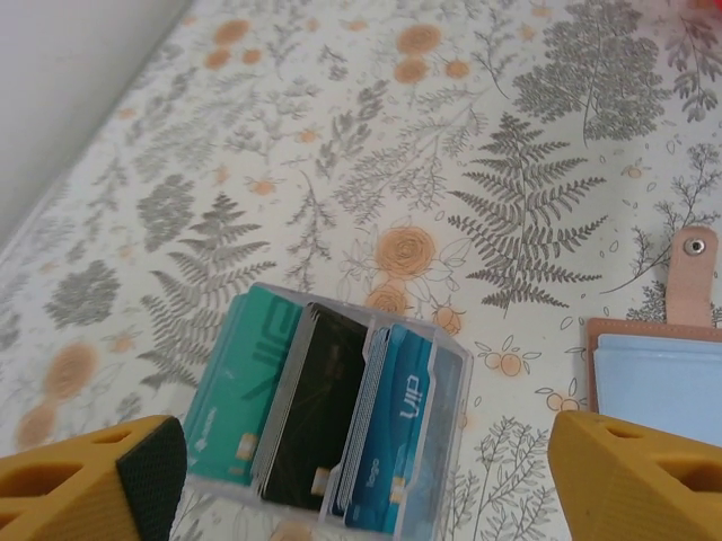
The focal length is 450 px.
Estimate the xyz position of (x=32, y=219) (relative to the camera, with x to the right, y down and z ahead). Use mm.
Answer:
(-292, -47, 396)

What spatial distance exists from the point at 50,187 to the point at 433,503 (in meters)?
0.46

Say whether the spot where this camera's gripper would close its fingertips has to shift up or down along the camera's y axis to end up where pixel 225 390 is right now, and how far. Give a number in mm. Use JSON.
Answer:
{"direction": "down", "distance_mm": 22}

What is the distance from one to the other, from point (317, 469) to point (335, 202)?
191 mm

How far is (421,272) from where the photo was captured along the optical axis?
0.29 metres

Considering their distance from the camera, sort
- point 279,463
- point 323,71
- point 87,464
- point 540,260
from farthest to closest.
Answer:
1. point 323,71
2. point 540,260
3. point 279,463
4. point 87,464

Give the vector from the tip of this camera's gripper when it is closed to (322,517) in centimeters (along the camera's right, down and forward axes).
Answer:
(-1.7, 7.3, 9.9)

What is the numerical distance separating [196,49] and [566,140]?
375 millimetres

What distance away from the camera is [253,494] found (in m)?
0.19

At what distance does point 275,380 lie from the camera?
0.23 meters

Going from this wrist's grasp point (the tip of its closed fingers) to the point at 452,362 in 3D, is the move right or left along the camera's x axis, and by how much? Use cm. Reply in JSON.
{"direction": "right", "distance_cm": 5.1}

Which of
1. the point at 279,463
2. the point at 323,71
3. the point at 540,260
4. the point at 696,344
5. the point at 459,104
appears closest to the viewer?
the point at 279,463

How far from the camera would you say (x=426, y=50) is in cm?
38.6

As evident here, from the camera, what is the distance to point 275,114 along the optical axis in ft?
1.28

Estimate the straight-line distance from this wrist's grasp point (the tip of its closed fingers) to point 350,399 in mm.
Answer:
133

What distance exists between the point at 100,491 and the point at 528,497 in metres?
0.22

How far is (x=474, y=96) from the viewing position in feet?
1.15

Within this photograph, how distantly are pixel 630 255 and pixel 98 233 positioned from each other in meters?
0.40

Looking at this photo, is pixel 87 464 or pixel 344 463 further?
pixel 344 463

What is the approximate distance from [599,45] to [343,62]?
0.21m

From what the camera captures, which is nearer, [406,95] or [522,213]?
[522,213]

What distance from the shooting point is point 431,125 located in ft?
1.14

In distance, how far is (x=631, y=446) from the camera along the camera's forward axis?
0.239 feet

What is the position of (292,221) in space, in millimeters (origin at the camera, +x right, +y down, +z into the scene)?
(-47, -37, 332)

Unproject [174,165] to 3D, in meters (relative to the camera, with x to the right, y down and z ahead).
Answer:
(-0.159, -0.093, 0.387)

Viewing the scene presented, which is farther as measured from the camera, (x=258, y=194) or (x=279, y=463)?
(x=258, y=194)

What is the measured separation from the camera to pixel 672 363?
22.5cm
